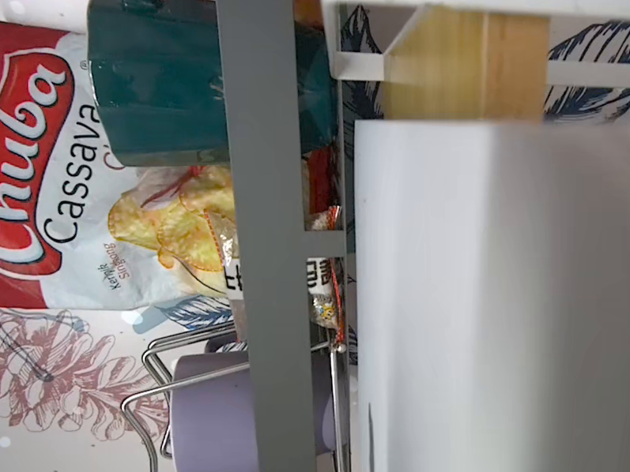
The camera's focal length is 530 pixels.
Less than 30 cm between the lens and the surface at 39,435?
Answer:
No
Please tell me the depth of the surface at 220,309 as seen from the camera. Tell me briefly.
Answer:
Close to 48.8 cm.
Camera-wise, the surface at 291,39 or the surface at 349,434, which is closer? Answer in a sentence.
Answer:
I'd say the surface at 291,39.
